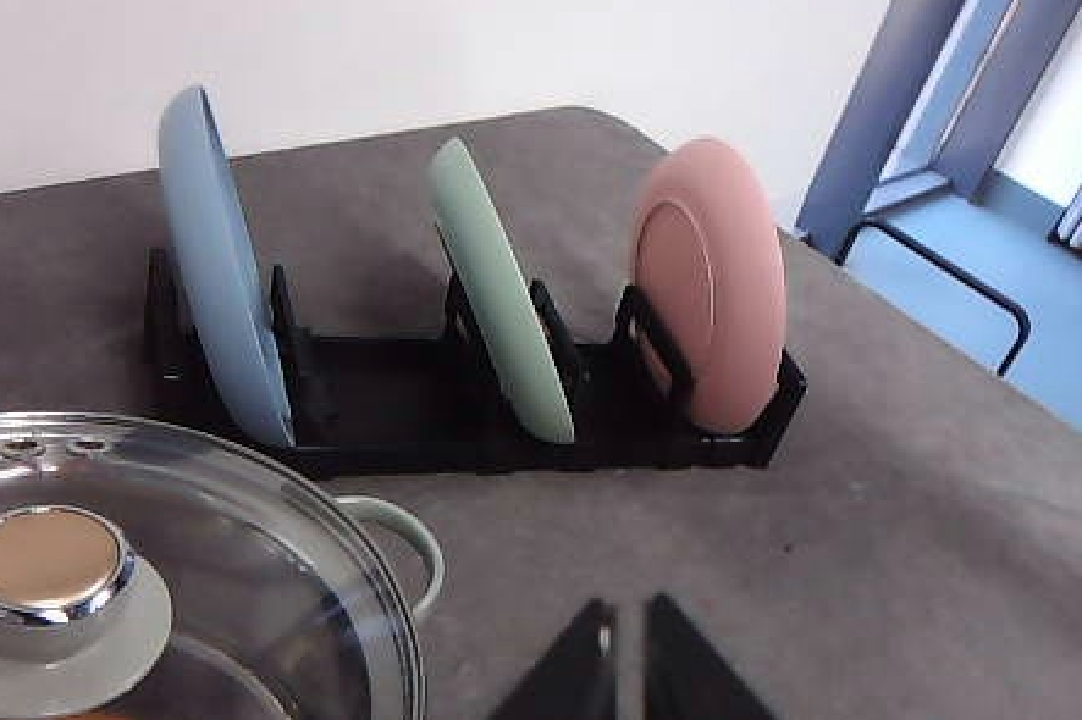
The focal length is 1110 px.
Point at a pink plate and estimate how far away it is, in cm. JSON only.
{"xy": [707, 252], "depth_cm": 68.8}
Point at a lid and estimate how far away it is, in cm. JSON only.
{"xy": [284, 682], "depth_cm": 47.5}
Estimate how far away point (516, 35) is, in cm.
109.8
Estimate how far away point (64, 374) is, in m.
0.66
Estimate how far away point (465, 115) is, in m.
1.11
